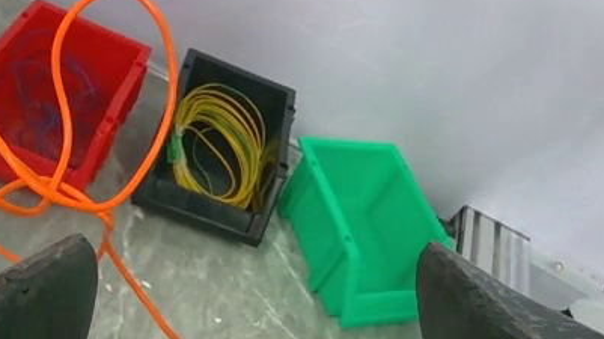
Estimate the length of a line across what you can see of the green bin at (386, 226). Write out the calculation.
Actual span ≈ 19.9 cm
Edges: (306, 137), (413, 319)
Span in pixels = √((413 − 306)² + (319 − 137)²) = 211 px
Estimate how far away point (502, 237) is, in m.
0.794
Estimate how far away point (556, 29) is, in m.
0.655
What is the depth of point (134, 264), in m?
0.556
